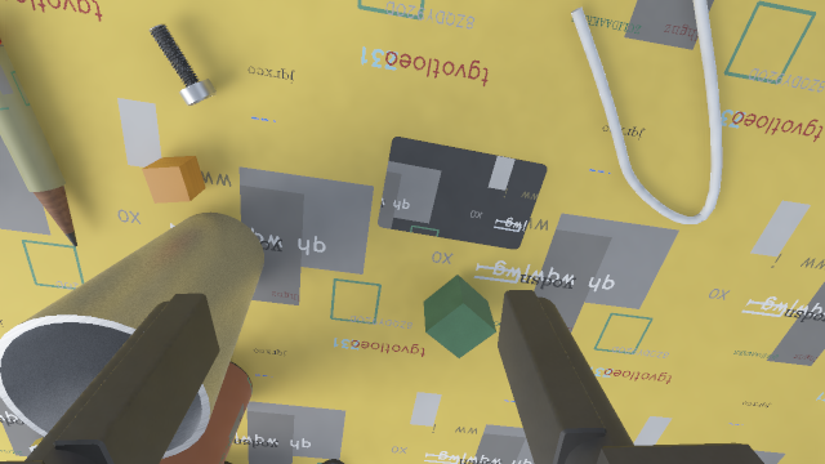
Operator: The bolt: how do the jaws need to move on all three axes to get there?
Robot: The fingertips need to go 8.8cm left, 5.2cm up and 12.1cm forward.
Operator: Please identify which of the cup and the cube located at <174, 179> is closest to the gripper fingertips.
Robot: The closer one is the cup.
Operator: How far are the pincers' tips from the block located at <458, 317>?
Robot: It's 13.5cm.
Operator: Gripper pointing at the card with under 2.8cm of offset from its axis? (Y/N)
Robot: N
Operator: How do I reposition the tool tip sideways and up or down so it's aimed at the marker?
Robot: You'd go 16.9cm left and 1.5cm up.
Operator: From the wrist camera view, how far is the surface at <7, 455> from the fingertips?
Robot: The gap is 40.9cm.
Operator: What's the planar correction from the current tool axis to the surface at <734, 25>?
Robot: 17.0cm right and 7.0cm up.
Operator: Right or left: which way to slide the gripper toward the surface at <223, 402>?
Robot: It's left for the surface at <223, 402>.
